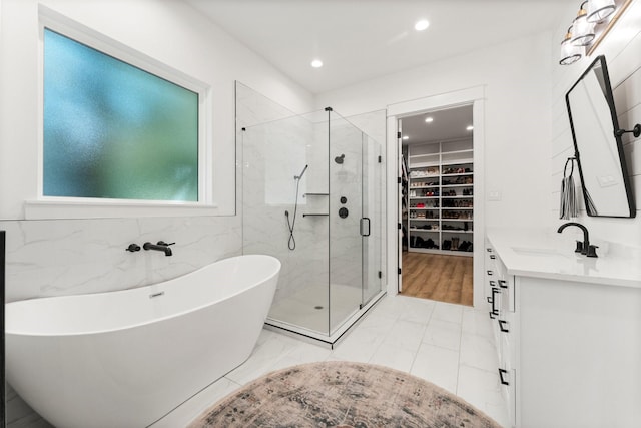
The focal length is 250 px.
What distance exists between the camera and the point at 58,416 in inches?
44.8

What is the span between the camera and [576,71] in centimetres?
191

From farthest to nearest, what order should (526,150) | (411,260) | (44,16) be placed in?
(411,260) > (526,150) > (44,16)

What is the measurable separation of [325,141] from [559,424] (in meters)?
2.55

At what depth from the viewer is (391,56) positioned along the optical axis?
2.94 meters

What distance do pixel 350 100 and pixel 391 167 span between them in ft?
3.88

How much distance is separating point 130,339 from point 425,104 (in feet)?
11.3

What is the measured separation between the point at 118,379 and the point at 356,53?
11.0 feet

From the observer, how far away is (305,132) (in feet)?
10.1

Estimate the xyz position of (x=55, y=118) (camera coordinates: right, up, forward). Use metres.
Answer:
(-1.62, 0.58, 1.56)

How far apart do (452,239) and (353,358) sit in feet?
17.2

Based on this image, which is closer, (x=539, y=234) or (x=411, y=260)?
(x=539, y=234)

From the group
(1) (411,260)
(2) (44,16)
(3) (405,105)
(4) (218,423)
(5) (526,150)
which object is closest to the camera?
(4) (218,423)

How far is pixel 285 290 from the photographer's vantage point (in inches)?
115

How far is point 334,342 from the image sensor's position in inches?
81.3

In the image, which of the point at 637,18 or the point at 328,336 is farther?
the point at 328,336

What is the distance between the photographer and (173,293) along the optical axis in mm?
1960

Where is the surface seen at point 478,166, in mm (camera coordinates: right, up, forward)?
(1747, 521, 2820)

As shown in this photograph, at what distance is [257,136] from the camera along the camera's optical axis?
277cm

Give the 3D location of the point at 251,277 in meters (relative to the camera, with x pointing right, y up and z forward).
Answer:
(-0.64, -0.59, 2.37)

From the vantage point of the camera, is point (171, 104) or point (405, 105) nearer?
point (171, 104)

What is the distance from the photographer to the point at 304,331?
224 centimetres

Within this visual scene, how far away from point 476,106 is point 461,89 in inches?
10.6
